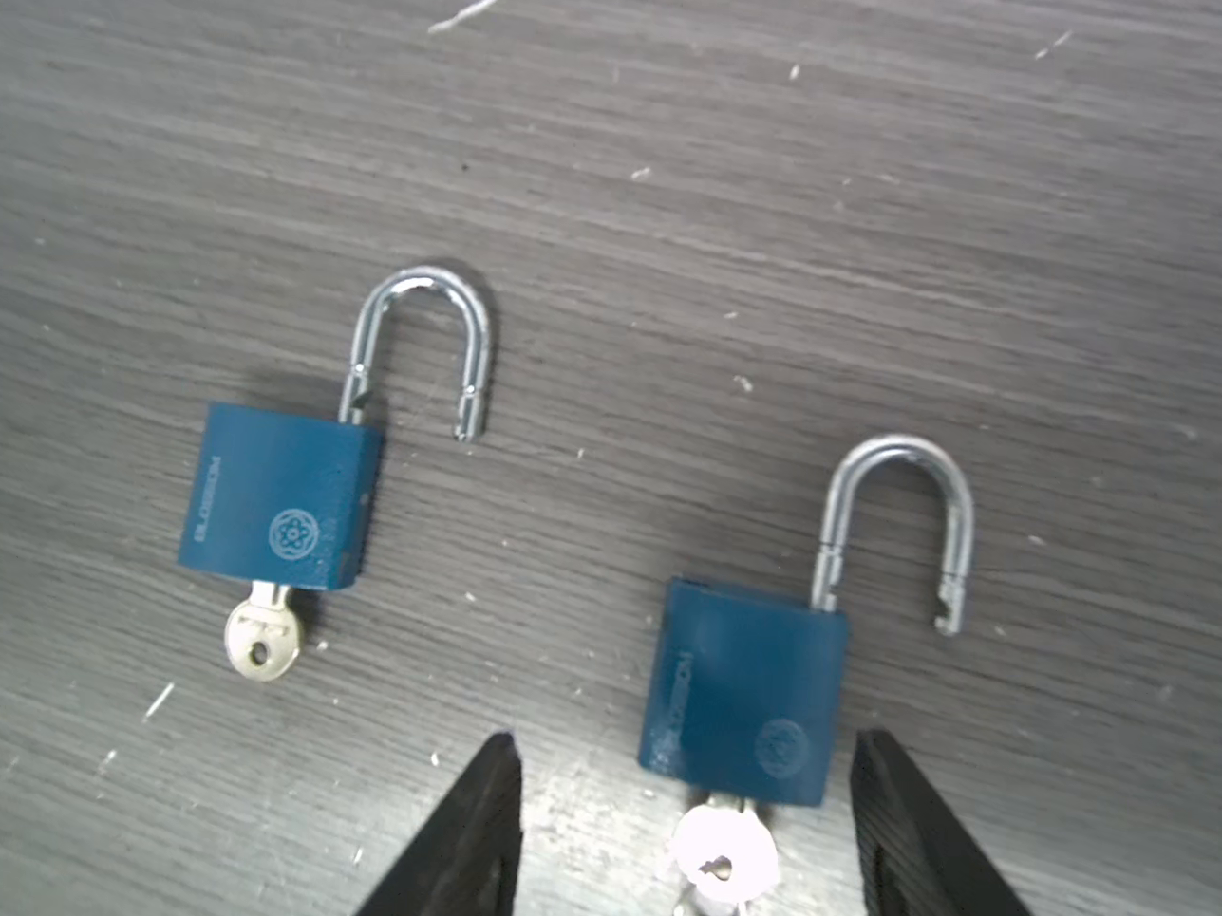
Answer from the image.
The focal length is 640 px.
Operator: With the silver key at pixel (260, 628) as the goal, is the required motion of the small blue padlock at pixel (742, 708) to the left or to the right in the image?
Robot: left
Operator: Which way, left or right, should the steel shackle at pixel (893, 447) be dragged across the image to reach the silver key?
Robot: left
Operator: The steel shackle doesn't move. Which direction in the frame, up or down, does the silver key have to travel to reach it?
Robot: up
Operator: Which vertical direction in the image is the steel shackle from the small blue padlock? Answer up or down.
Robot: up
Operator: Fingers open to 1.4in. Is the silver key too wide for them? (yes/no)
Robot: no
